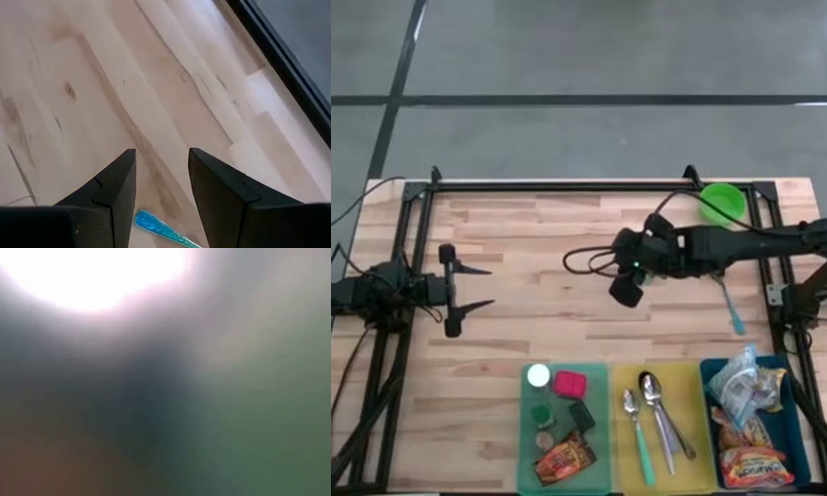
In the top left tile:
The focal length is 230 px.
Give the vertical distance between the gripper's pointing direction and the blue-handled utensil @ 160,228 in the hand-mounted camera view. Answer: down by 14.5 cm
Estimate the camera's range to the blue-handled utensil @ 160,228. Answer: 25.5 cm
